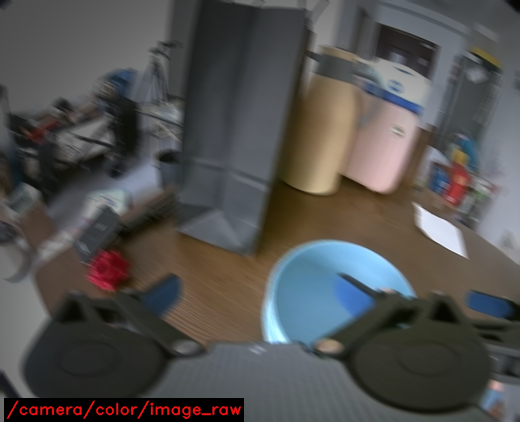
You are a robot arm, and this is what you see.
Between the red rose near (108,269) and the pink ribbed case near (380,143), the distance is 23.0 inches.
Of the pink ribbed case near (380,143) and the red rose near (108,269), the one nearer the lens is the red rose.
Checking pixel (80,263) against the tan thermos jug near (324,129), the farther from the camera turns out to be the tan thermos jug near (324,129).
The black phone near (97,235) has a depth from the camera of 11.9 inches.
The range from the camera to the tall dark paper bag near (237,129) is 10.4 inches.
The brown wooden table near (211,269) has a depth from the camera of 13.2 inches.
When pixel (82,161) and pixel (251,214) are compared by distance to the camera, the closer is pixel (251,214).
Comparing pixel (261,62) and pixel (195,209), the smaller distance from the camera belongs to pixel (261,62).
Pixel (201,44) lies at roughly 8.1 inches from the camera.
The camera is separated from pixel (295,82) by 8.4 inches.
